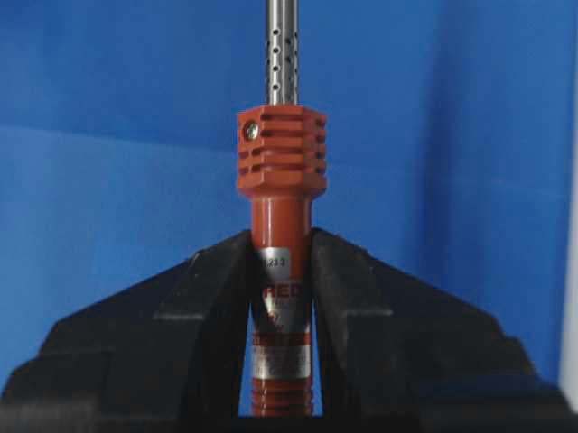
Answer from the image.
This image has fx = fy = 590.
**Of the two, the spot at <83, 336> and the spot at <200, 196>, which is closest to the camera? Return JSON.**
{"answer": "spot at <83, 336>"}

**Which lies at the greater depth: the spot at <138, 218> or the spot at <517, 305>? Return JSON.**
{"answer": "spot at <138, 218>"}

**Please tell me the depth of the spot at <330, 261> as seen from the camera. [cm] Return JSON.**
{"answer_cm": 12.4}

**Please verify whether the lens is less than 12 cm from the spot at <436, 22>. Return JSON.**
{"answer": false}

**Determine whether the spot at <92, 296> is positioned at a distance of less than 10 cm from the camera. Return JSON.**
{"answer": false}

